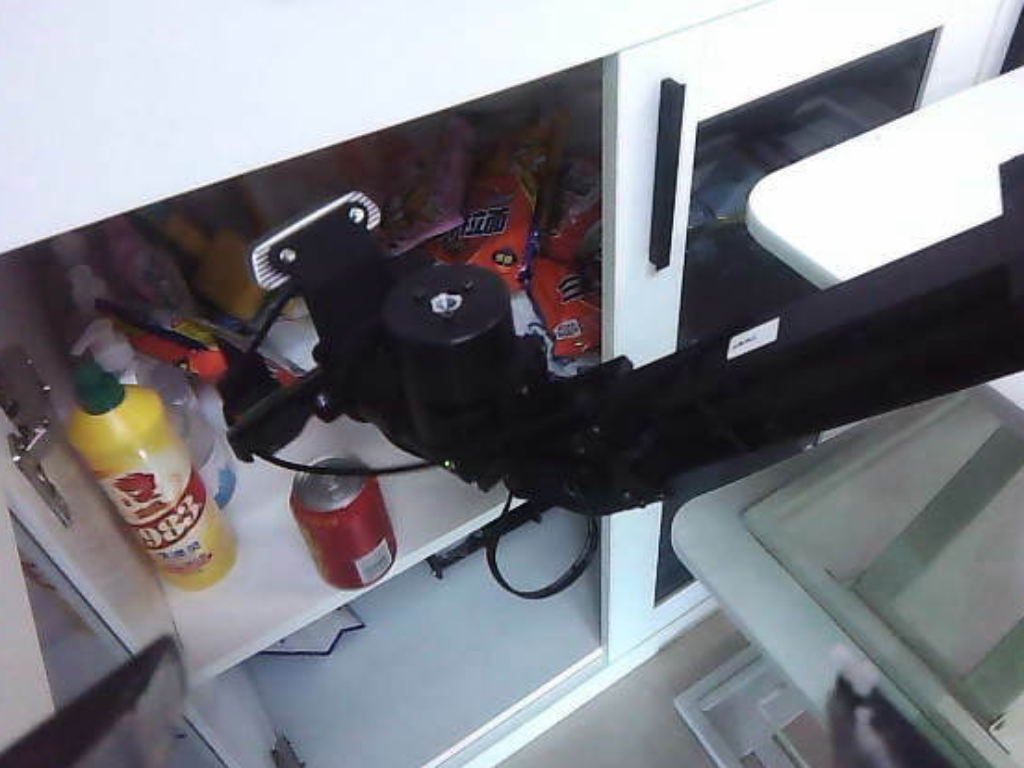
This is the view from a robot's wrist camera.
If the photo were rotated a quarter turn clockwise, would the black handle @ (670, 89) end up nearer the top or bottom?
Answer: bottom
Is the right half of the image free of the can @ (340, 511)?
Answer: yes
Seen from the camera, which direction should I sweep my arm to get from the black handle @ (670, 89) over to the can @ (340, 511): left or right?
Answer: left
